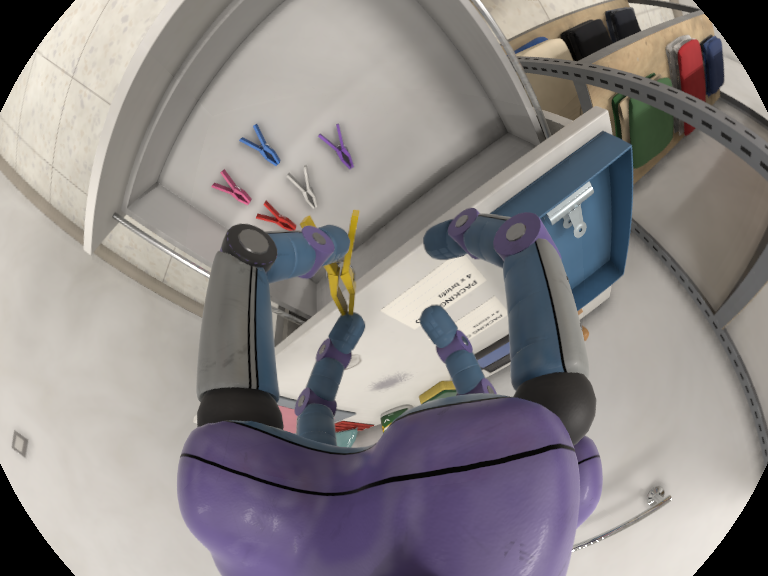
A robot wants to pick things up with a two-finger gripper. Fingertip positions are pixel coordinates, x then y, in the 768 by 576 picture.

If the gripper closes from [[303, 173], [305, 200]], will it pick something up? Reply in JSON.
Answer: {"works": false, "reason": "too_narrow"}

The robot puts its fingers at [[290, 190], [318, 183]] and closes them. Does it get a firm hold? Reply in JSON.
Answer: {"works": true}

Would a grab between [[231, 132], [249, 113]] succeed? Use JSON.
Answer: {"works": false, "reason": "misses"}

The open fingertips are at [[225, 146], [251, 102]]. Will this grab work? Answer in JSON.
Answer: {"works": false, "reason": "misses"}

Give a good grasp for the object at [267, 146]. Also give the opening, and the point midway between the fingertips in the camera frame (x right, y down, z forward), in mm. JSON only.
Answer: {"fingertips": [[254, 156], [273, 137]], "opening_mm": 44, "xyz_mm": [-186, -218, 321]}

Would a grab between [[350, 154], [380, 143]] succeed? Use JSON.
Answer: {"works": false, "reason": "finger_hits_object"}

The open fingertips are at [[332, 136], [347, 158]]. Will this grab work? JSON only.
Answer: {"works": false, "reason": "finger_hits_object"}

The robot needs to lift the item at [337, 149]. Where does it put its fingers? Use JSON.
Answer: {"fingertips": [[327, 154], [352, 141]]}

